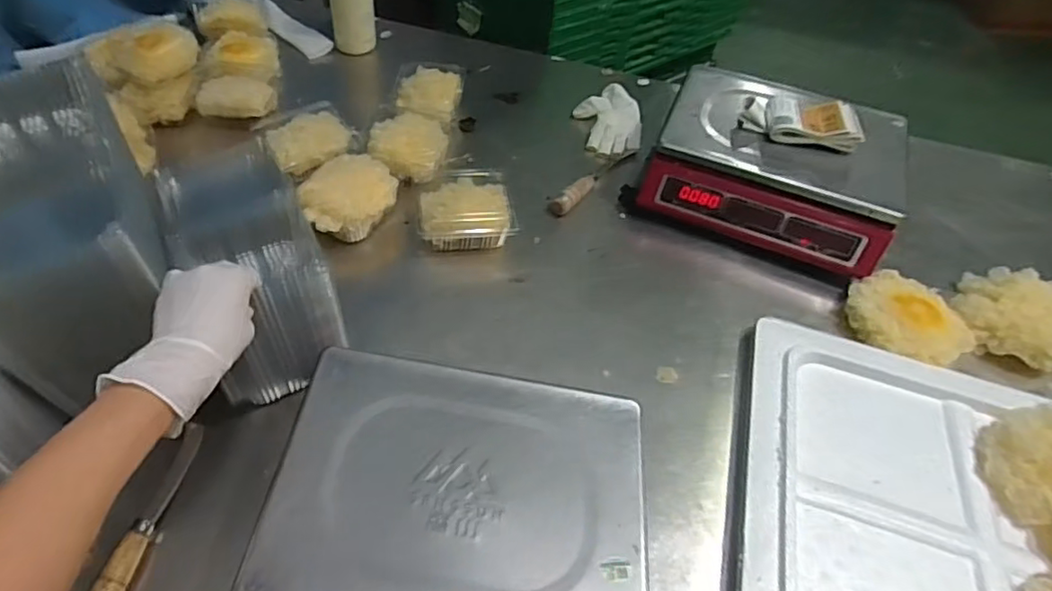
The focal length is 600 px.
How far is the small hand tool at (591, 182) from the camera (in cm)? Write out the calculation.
Edge pixels: (551, 214), (631, 150)
Actual size parallel to the image plane ≈ 15.1 cm
Size in pixels = √((631 - 551)² + (214 - 150)²) = 102 px
Depth = focal length × actual size / size in pixels = 600 × 15.1 / 102 = 88.8 cm
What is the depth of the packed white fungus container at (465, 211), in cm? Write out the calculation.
Edge pixels: (418, 214), (513, 214)
Actual size parallel to the image plane ≈ 12.8 cm
Size in pixels = 513 - 418 = 95 px
Depth = focal length × actual size / size in pixels = 600 × 12.8 / 95 = 80.8 cm
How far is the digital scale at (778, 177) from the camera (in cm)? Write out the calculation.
Edge pixels: (660, 131), (905, 213)
Actual size parallel to the image plane ≈ 35.2 cm
Size in pixels = √((905 - 660)² + (213 - 131)²) = 258 px
Depth = focal length × actual size / size in pixels = 600 × 35.2 / 258 = 81.9 cm
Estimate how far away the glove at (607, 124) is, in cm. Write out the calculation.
Edge pixels: (608, 84), (608, 157)
Actual size parallel to the image plane ≈ 11.7 cm
Size in pixels = 157 - 84 = 73 px
Depth = focal length × actual size / size in pixels = 600 × 11.7 / 73 = 96.2 cm
